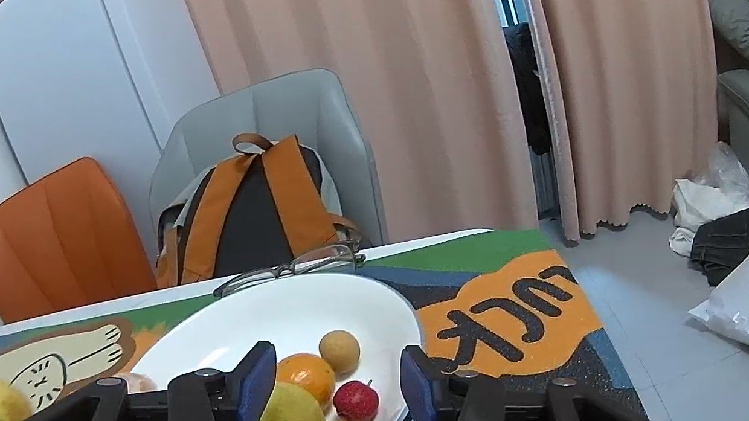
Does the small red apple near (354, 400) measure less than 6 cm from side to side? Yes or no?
Yes

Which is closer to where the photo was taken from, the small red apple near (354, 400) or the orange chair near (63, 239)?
The small red apple

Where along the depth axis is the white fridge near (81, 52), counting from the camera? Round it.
94 cm

